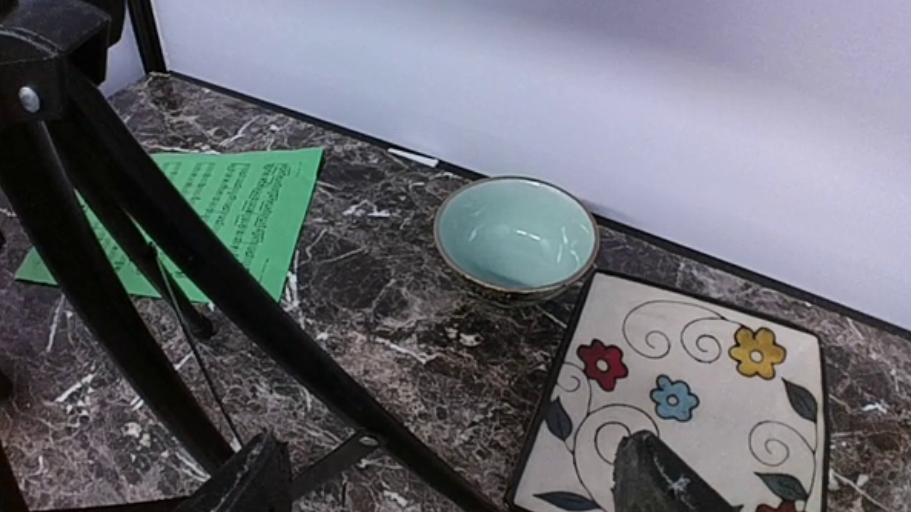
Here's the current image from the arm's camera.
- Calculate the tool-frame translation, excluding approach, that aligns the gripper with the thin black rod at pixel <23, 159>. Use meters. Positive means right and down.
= [-0.089, -0.058]
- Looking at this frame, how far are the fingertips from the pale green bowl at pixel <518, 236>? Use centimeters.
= 32.7
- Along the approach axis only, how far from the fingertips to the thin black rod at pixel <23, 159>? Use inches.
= 0.7
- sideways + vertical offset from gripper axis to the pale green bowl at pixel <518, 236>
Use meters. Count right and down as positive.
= [0.052, 0.121]
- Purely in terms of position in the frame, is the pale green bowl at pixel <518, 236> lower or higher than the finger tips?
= higher
